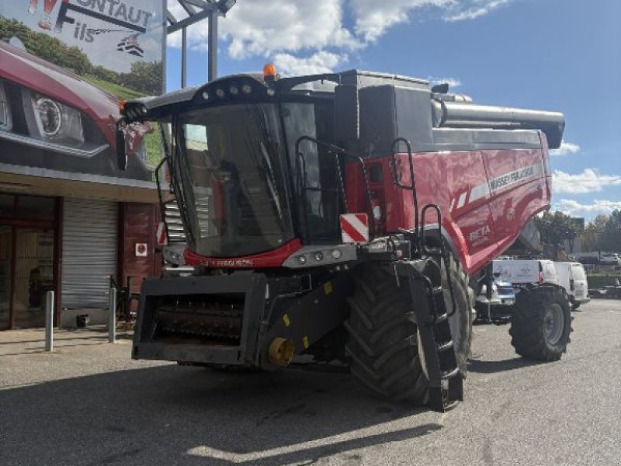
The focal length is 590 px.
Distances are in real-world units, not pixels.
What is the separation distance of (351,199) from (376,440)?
264 centimetres

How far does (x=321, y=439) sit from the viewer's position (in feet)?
16.6

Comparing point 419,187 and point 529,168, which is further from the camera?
point 529,168

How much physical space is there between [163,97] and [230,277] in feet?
7.05

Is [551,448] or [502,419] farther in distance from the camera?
[502,419]

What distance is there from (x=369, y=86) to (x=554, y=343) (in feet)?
17.5

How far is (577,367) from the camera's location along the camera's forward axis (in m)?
8.52

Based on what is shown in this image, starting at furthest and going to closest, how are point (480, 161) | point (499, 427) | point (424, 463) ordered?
point (480, 161)
point (499, 427)
point (424, 463)

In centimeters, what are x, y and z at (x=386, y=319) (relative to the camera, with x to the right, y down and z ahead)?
(76, 86, 589)

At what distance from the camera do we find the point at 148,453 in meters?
4.64

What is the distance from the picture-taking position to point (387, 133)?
655cm

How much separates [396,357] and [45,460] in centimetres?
319

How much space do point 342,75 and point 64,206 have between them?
374 inches

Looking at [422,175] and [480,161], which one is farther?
[480,161]

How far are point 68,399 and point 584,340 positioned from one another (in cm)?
960

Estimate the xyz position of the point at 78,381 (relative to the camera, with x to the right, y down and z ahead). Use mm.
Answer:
(-2970, 1899, 7555)

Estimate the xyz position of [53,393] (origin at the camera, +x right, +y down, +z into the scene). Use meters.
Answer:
(-2.97, 1.86, 6.85)

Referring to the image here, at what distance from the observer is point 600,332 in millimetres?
13078

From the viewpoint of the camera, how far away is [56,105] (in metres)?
11.8

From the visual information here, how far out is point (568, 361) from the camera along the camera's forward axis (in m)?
9.08

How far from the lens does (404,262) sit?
6008 millimetres

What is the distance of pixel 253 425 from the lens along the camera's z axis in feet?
18.0

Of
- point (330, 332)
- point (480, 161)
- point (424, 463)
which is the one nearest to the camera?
point (424, 463)
